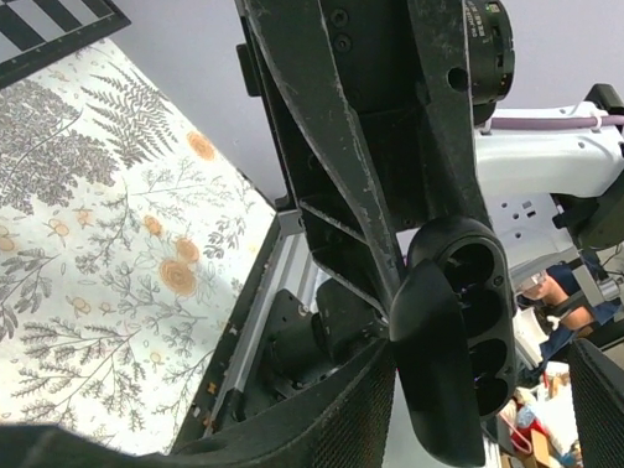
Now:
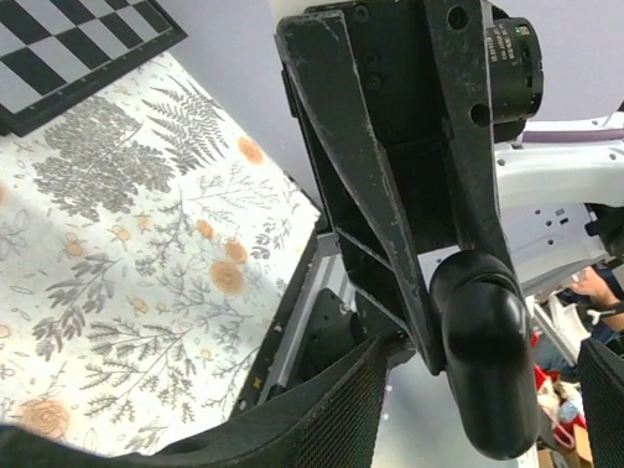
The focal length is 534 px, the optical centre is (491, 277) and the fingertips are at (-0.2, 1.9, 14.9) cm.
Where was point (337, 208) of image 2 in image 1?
[301, 180]
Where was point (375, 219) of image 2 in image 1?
[346, 185]
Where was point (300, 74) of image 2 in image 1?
[262, 26]
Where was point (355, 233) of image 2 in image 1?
[322, 206]
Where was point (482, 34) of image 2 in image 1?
out of view
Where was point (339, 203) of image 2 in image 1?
[304, 175]
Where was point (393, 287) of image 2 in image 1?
[364, 263]
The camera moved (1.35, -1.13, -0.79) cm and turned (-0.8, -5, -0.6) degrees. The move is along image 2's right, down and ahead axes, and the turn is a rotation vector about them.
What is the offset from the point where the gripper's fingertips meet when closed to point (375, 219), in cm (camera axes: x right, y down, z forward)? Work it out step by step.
Match in image 1: (346, 185)
Lens distortion: small
With the camera's turn undone = (346, 185) rotated by (0.8, 5, 0.6) degrees = (396, 178)
Shift in y = 178 - 219 = -41 px
Pixels from centre = 178 - 277 = -99 px
Depth = (focal length · move down - pixels from centre · move ahead) / shift = (534 · (-1.13) - (-99) · (-0.79)) / (-41) = (-603.42 - 78.21) / (-41) = -681.63 / (-41) = 16.6 cm
Right of the camera = (x - centre x) · depth / focal length = (375 - 491) · 16.6 / 534 = -3.6 cm
Down from the camera = (y - centre y) · depth / focal length = (219 - 277) · 16.6 / 534 = -1.8 cm
Offset = (right, down, depth) - fingertips = (-3.6, -1.8, 16.6) - (-0.2, 1.9, 14.9) = (-3.4, -3.7, 1.7) cm
Between the fingers? no
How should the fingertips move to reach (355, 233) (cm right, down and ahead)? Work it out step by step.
Match in image 1: (322, 206)
Lens distortion: small
With the camera's turn undone = (322, 206) rotated by (0.8, 5, 0.6) degrees = (373, 199)
Shift in y = 199 - 233 = -34 px
Pixels from centre = 199 - 277 = -78 px
Depth = (focal length · move down - pixels from centre · move ahead) / shift = (534 · (-1.13) - (-78) · (-0.79)) / (-34) = (-603.42 - 61.62) / (-34) = -665.04 / (-34) = 19.6 cm
Right of the camera = (x - centre x) · depth / focal length = (355 - 491) · 19.6 / 534 = -5.0 cm
Down from the camera = (y - centre y) · depth / focal length = (233 - 277) · 19.6 / 534 = -1.6 cm
Offset = (right, down, depth) - fingertips = (-5.0, -1.6, 19.6) - (-0.2, 1.9, 14.9) = (-4.8, -3.5, 4.7) cm
Between the fingers? no
